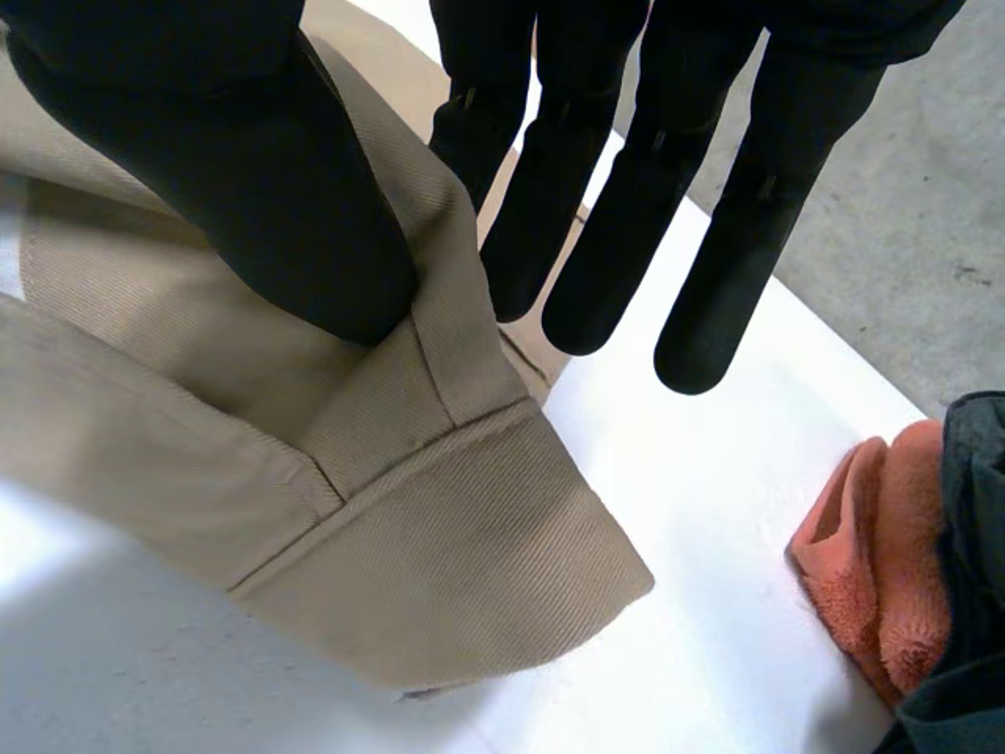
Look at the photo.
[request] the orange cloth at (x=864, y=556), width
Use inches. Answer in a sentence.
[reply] The real width of the orange cloth at (x=864, y=556) is roughly 2.3 inches.
